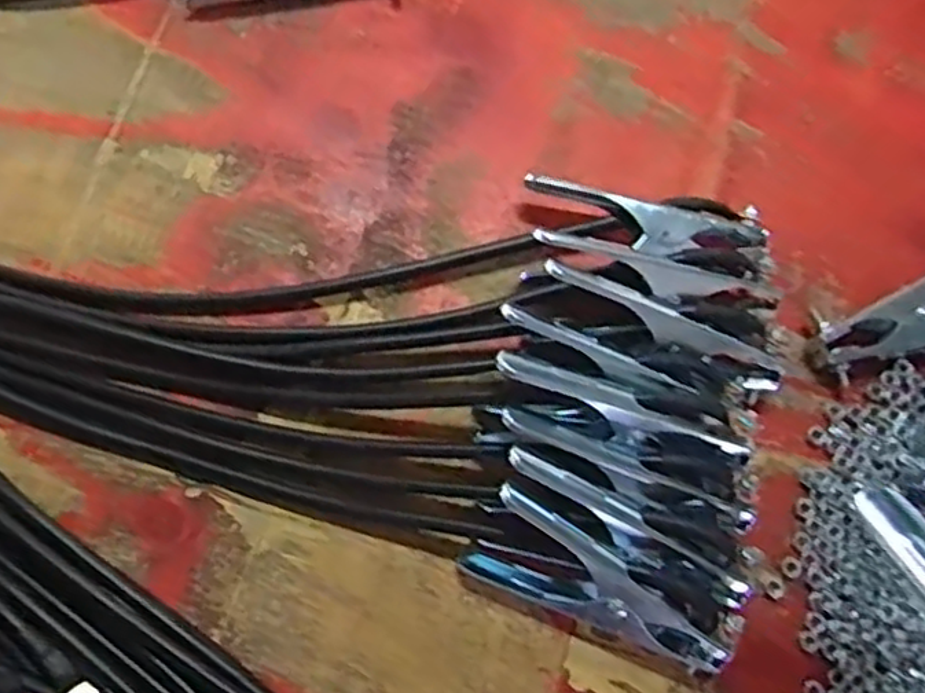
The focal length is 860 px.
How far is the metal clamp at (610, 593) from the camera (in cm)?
43.1
